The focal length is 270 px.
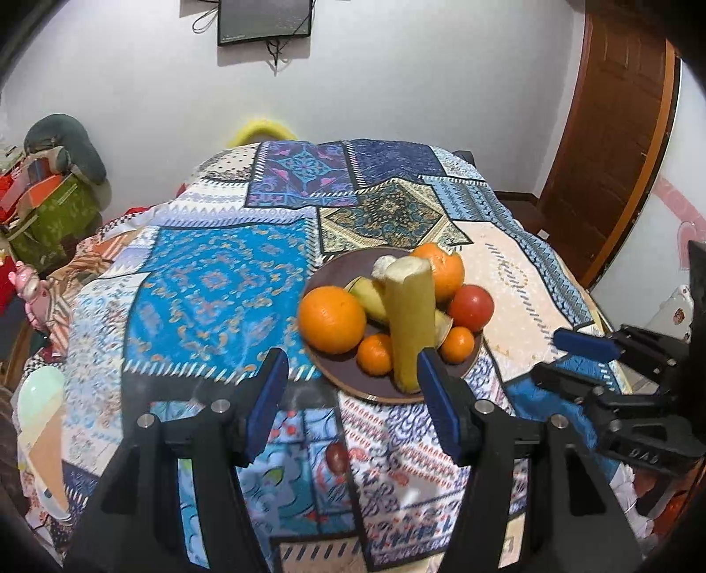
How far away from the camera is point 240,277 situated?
0.304 metres

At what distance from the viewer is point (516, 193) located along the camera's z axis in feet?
6.025

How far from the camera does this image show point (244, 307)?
277 millimetres

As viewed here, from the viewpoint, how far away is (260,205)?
16.64 inches

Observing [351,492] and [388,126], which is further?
[388,126]

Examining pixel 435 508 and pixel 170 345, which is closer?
pixel 435 508

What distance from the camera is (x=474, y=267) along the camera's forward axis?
35.8 cm

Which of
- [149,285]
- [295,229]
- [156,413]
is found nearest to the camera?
[156,413]

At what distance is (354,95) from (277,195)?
99.2 cm

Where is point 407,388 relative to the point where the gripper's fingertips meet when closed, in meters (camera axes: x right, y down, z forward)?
(0.045, 0.052, 0.081)

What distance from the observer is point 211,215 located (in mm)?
392

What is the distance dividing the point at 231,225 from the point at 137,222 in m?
0.478

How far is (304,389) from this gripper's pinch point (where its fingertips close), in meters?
0.119

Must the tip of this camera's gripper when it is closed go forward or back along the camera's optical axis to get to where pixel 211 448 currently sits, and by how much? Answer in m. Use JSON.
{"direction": "back", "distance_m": 0.075}

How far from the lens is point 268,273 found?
0.317 m

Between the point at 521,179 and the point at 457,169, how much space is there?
1.691 m

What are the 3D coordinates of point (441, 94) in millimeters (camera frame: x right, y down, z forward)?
(472, -1024, 1144)

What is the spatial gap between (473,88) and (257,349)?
5.471ft

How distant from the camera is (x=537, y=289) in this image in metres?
0.338

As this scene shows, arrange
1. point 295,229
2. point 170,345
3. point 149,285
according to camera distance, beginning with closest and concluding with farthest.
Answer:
point 170,345 → point 149,285 → point 295,229

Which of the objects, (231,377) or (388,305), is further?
(231,377)

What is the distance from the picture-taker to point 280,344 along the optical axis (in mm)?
249

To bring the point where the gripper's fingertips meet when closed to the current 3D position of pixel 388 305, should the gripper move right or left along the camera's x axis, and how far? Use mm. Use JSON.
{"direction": "right", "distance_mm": 25}

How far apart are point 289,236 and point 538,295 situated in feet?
1.226

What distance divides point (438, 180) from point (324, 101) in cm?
89.8

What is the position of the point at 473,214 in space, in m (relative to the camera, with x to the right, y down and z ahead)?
(0.233, -0.135, 0.482)

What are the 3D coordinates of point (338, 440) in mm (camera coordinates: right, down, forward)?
(-13, 129, 198)
